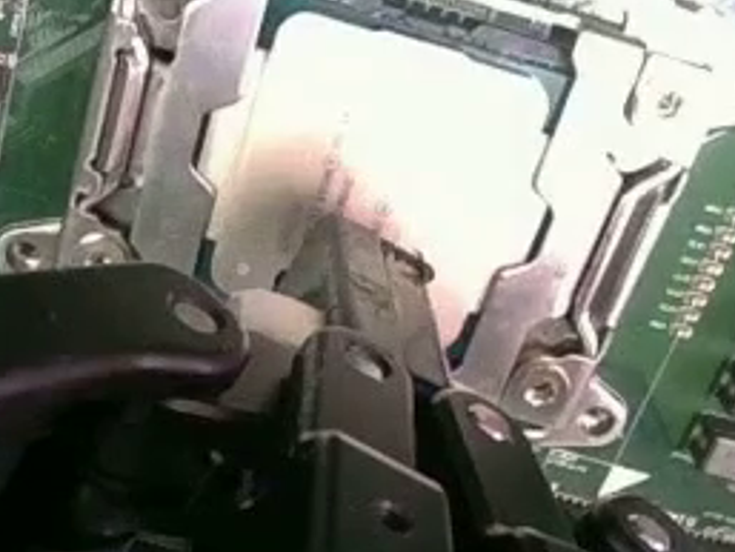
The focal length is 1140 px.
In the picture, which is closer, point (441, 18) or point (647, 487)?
point (441, 18)

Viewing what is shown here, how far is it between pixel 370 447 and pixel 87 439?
1.02 inches

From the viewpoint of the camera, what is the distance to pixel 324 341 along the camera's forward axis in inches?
4.67

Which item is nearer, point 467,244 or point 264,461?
point 264,461

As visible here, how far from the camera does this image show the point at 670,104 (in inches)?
6.42

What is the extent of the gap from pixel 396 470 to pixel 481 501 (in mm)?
14

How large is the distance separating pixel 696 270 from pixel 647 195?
0.017 metres

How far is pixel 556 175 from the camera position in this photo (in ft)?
0.541

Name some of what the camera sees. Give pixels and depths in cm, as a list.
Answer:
- open metal-framed socket [153, 98]: 15.9 cm
- cpu [496, 130]: 16.1 cm

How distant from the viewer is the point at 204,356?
10.5 cm

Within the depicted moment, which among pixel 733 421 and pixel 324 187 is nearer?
pixel 324 187

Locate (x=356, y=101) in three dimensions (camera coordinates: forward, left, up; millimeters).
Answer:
(159, 2, 24)

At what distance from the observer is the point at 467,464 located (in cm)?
11.5

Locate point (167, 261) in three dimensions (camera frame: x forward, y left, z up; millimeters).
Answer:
(168, 30, 2)

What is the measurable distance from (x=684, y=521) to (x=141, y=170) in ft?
0.359

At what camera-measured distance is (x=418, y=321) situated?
143 mm

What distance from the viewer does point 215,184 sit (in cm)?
16.4

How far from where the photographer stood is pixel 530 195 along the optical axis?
6.53 inches
